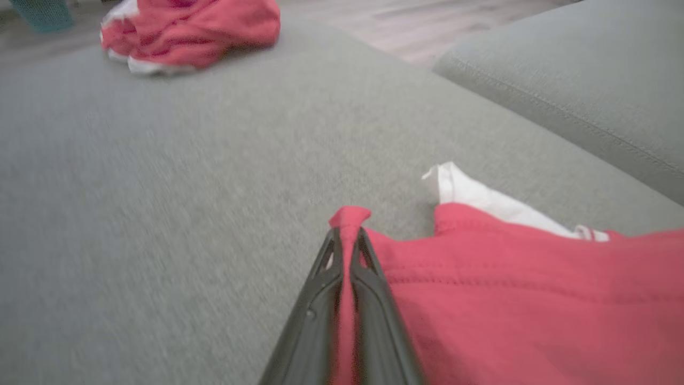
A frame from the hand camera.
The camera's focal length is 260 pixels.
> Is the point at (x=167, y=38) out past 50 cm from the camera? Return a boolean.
False
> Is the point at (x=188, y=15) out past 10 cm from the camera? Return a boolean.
True
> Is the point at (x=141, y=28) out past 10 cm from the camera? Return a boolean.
True
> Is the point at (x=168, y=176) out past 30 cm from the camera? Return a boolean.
False
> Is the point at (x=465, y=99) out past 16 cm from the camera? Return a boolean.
True
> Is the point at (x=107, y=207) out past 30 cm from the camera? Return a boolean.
False
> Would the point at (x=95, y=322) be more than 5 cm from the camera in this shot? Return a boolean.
True
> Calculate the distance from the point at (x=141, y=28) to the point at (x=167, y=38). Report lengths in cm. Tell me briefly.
Just about 2.3 cm.
